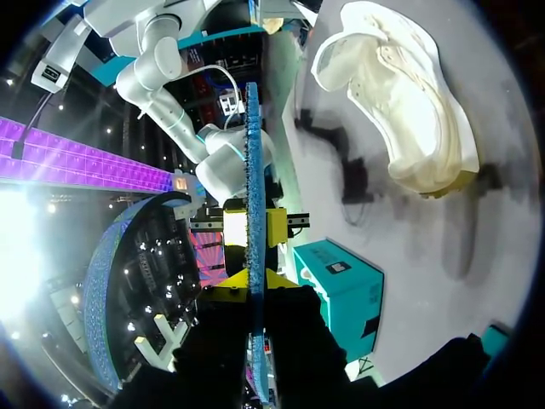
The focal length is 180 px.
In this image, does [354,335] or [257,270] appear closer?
[257,270]

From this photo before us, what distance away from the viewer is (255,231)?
76mm

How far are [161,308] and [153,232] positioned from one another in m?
2.755

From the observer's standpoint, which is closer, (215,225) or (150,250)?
(215,225)

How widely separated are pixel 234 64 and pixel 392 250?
5.718 meters

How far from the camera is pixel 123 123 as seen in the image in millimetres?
4203

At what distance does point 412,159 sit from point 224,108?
6.895 meters

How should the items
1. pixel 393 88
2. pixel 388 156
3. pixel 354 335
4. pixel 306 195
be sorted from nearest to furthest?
pixel 393 88, pixel 388 156, pixel 354 335, pixel 306 195

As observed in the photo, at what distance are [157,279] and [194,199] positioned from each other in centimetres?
359.4

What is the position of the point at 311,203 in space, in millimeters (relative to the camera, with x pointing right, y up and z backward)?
(200, 3, -788)

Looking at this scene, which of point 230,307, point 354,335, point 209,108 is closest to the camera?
point 230,307

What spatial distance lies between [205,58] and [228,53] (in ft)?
2.243

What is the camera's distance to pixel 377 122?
0.157 metres

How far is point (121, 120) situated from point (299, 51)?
5.805 m

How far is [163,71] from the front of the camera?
29.8cm

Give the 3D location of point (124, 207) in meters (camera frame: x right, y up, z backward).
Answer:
(-4.468, -0.113, -4.410)

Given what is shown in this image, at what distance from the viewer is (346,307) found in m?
0.310

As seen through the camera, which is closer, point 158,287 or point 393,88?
point 393,88

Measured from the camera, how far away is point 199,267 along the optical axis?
7.047 metres

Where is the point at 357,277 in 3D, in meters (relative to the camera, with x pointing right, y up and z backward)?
(0.203, -0.164, -0.343)

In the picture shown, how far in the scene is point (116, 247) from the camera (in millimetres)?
3277

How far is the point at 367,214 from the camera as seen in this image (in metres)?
0.363

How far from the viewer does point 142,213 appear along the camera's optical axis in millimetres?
4555
